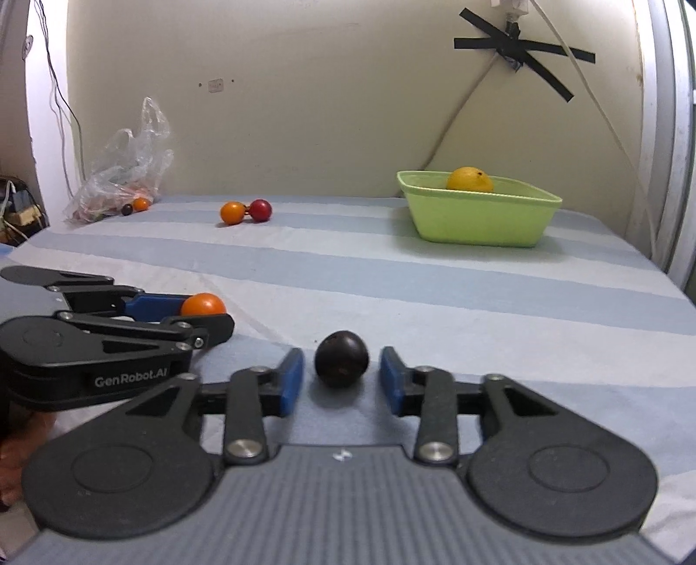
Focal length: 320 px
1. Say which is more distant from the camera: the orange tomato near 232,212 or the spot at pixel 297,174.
spot at pixel 297,174
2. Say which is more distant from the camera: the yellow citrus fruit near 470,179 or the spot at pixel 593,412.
yellow citrus fruit near 470,179
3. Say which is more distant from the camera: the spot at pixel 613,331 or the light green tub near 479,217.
light green tub near 479,217
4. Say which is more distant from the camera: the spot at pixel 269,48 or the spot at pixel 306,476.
spot at pixel 269,48
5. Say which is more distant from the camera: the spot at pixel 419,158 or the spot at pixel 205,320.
spot at pixel 419,158
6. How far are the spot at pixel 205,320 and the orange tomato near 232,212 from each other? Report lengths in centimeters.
24.5
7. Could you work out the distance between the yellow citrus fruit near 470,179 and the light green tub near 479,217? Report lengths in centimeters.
10.8
